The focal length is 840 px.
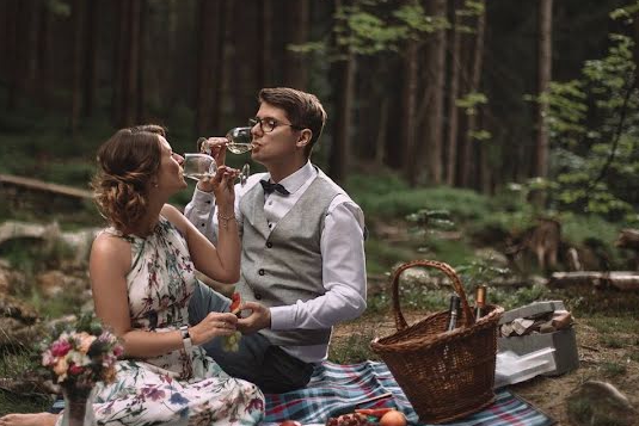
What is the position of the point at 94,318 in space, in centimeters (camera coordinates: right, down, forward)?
(-103, 48, 381)

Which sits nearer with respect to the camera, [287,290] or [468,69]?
[287,290]

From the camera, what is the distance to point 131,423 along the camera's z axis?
418 cm

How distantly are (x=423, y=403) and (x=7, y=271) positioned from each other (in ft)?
21.8

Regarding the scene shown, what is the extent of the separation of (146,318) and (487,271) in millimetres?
4997

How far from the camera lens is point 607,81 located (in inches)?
413

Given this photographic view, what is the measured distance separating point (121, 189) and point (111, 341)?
0.94m

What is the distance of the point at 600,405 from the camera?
4.46m

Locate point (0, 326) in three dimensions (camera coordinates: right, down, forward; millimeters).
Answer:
(-2608, 932, 6714)

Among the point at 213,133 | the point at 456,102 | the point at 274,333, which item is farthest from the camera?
the point at 213,133

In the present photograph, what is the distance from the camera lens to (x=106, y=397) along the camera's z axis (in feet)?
13.9

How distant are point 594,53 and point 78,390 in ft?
65.8

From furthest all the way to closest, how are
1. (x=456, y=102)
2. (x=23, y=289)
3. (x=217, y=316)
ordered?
(x=456, y=102) → (x=23, y=289) → (x=217, y=316)

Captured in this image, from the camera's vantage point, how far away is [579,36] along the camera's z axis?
20040mm

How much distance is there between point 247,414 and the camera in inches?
178

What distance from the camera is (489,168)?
26.1m

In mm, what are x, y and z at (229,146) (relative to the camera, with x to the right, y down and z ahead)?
(-520, -388, 4829)

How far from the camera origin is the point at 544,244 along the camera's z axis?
1052 centimetres

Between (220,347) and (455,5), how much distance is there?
57.3 ft

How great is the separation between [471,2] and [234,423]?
852 centimetres

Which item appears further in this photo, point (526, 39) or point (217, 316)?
point (526, 39)

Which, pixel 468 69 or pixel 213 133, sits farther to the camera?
pixel 468 69

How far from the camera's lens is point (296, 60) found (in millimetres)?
17564
